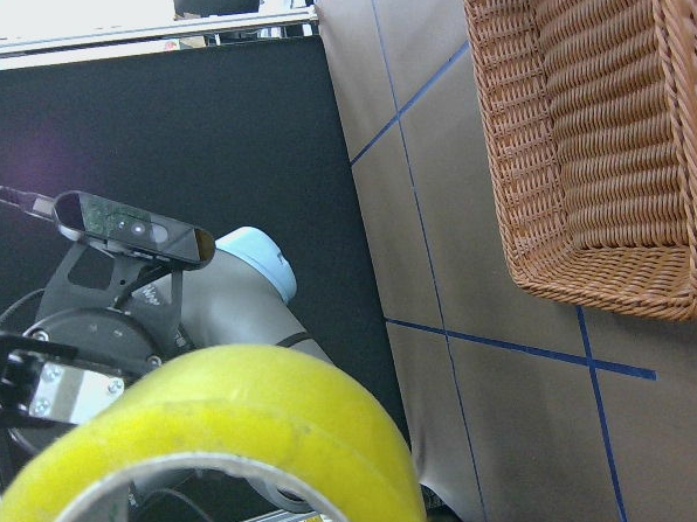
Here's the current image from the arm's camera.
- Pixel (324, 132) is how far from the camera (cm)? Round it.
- about 134 centimeters
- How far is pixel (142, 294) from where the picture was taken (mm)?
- about 338 millimeters
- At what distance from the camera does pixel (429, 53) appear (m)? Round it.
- about 0.79 meters
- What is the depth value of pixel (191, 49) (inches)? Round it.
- about 51 inches
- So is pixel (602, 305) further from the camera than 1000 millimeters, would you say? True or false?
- false
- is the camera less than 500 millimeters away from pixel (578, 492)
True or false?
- false
